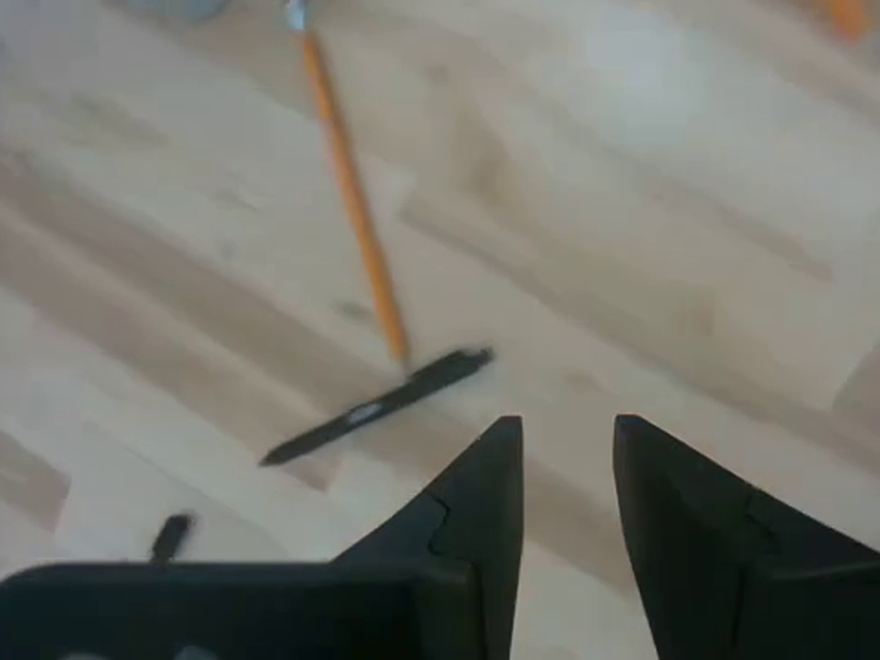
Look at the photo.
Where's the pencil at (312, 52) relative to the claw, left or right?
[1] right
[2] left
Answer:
2
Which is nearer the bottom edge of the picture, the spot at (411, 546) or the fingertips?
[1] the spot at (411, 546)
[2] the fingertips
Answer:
1
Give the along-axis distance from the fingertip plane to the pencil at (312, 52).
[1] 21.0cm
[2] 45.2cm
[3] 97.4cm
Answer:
1
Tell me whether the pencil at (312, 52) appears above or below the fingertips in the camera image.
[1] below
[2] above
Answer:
2
